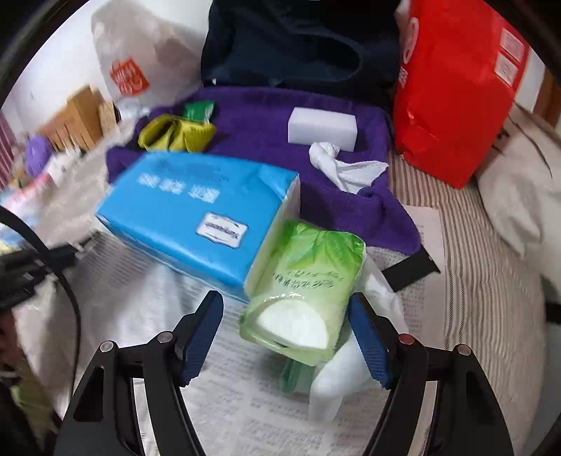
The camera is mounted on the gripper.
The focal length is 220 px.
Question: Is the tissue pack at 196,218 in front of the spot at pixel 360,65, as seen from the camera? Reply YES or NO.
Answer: YES

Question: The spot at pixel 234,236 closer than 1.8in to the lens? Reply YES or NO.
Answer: NO

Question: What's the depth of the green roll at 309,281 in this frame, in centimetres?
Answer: 10.4cm

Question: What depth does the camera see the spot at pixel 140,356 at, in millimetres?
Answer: 62mm

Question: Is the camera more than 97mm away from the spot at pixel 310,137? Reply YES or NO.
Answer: YES

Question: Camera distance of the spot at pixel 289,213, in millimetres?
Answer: 138mm

